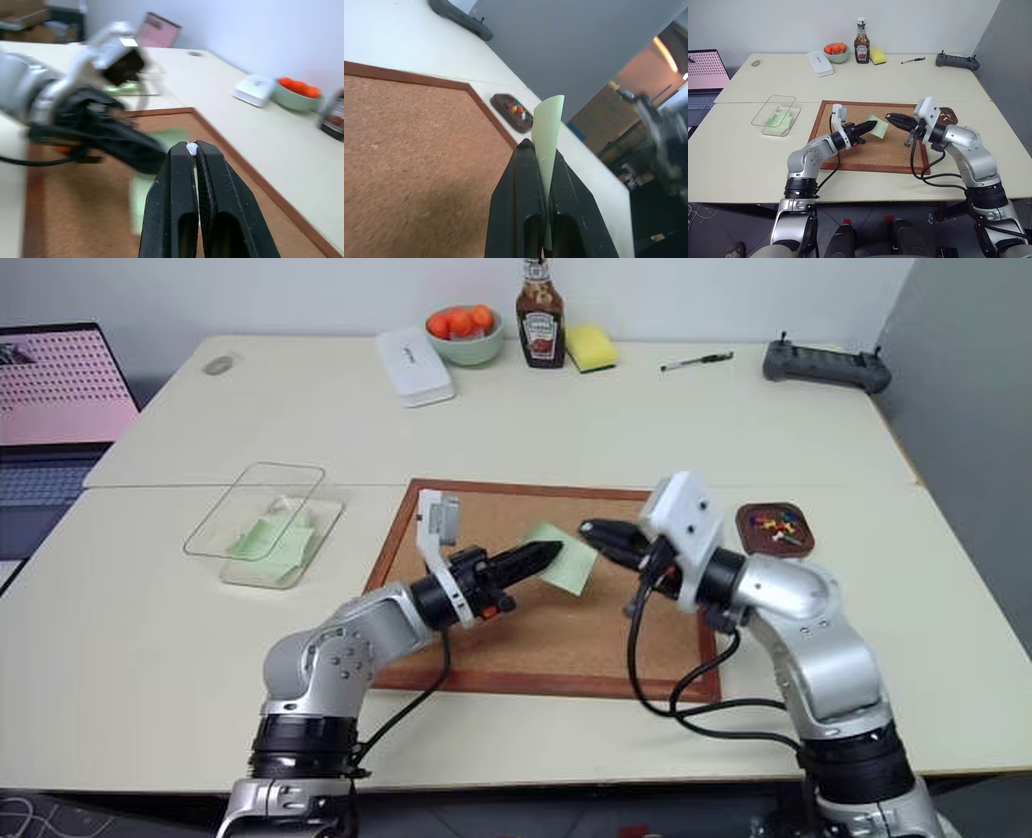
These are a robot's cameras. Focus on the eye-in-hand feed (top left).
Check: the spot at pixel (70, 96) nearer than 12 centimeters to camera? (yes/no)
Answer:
no
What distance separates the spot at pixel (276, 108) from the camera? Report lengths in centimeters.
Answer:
57 centimeters
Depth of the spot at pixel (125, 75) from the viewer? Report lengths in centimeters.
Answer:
19 centimeters
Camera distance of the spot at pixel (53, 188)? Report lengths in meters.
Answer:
0.23 meters
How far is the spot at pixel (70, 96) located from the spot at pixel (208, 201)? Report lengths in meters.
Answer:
0.15 meters
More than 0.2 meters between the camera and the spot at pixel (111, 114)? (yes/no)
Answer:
no
